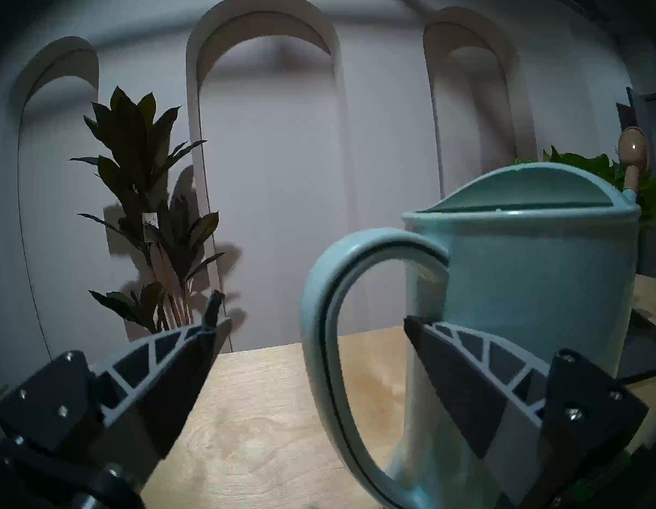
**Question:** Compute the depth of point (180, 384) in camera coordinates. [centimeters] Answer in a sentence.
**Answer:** Relative to the camera, point (180, 384) sits at a depth of 7.4 cm.

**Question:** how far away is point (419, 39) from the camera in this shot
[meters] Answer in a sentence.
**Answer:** Measured from the camera, point (419, 39) is 1.317 m away.

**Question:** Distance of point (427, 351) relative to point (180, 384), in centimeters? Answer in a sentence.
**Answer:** The real-world distance between point (180, 384) and point (427, 351) is approximately 8.2 cm.

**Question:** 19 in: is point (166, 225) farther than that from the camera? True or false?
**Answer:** true

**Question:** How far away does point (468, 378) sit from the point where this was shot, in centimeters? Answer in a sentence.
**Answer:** The distance from the camera to point (468, 378) is 7.2 cm.

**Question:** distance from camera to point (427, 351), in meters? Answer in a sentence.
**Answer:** From the lens, point (427, 351) is about 0.092 m away.

